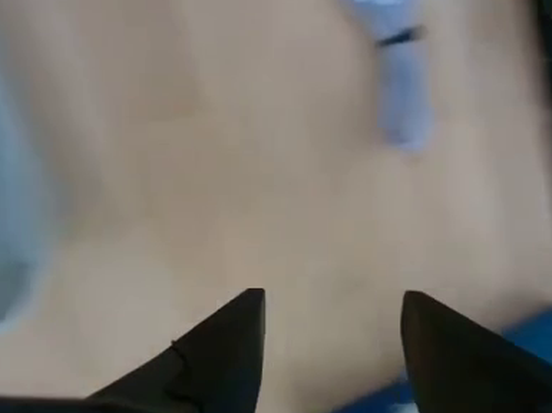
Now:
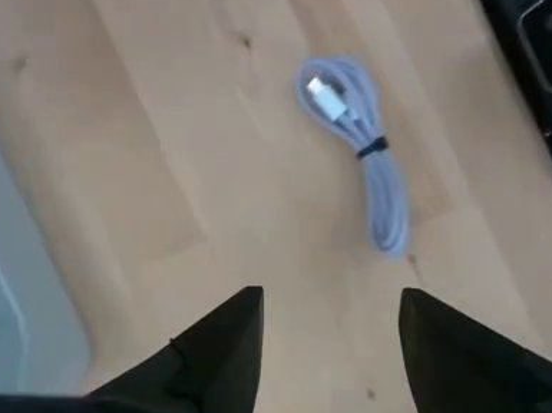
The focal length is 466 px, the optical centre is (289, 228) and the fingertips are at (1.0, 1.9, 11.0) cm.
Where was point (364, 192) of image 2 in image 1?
[380, 82]
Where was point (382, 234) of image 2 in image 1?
[393, 128]
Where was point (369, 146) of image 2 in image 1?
[395, 36]
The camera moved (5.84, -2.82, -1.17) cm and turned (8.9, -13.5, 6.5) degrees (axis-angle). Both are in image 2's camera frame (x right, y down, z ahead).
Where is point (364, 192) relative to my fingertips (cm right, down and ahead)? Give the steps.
Same point in image 1: (380, 82)
Lens distortion: small
Without the rotation = (380, 82) rotated by (-8.9, 13.5, -6.5) degrees = (481, 135)
Shift in x = 481 - 364 = 117 px
Pixels from centre = 481 - 289 = 192 px
Depth = (focal length · move right - pixels from centre · move ahead) / shift = (466 · 5.84 - 192 · (-1.17)) / 117 = (2721.44 - (-224.64)) / 117 = 2946.08 / 117 = 25.2 cm
Right of the camera = (x - centre x) · depth / focal length = (364 - 289) · 25.2 / 466 = 4.1 cm
Down from the camera = (y - centre y) · depth / focal length = (192 - 228) · 25.2 / 466 = -1.9 cm
From the fingertips = (right, down, depth) - fingertips = (4.1, -1.9, 25.2) - (1.0, 1.9, 11.0) = (3.1, -3.8, 14.2) cm
Between the fingers? no
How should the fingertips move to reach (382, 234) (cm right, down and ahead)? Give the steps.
Same point in image 1: (393, 128)
Lens distortion: small
Without the rotation = (393, 128) rotated by (-8.9, 13.5, -6.5) degrees = (504, 179)
Shift in x = 504 - 382 = 122 px
Pixels from centre = 504 - 289 = 215 px
Depth = (focal length · move right - pixels from centre · move ahead) / shift = (466 · 5.84 - 215 · (-1.17)) / 122 = (2721.44 - (-251.55)) / 122 = 2972.99 / 122 = 24.4 cm
Right of the camera = (x - centre x) · depth / focal length = (382 - 289) · 24.4 / 466 = 4.9 cm
Down from the camera = (y - centre y) · depth / focal length = (234 - 228) · 24.4 / 466 = 0.3 cm
From the fingertips = (right, down, depth) - fingertips = (4.9, 0.3, 24.4) - (1.0, 1.9, 11.0) = (3.9, -1.6, 13.4) cm
Between the fingers? no
